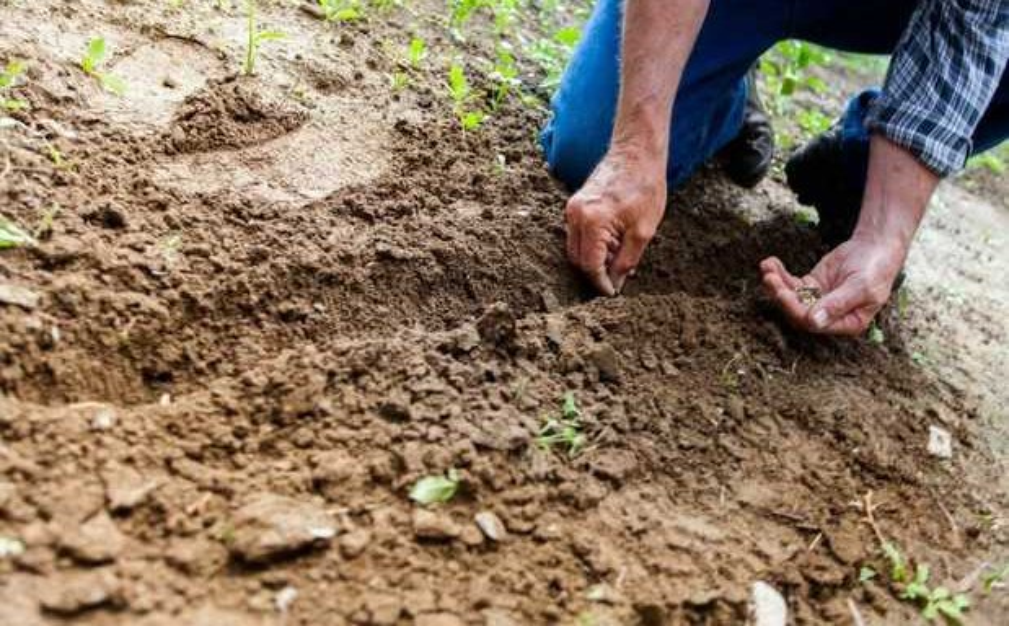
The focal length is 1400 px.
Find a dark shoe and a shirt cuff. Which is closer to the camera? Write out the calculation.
Dark shoe: pixel (832, 185), depth ≈ 163.2 cm
Shirt cuff: pixel (920, 134), depth ≈ 143.7 cm
Comparison: 143.7 < 163.2
Closer to the camera: shirt cuff
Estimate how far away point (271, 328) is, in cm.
124.1
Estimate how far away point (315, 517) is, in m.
1.086
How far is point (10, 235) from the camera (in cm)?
118.3
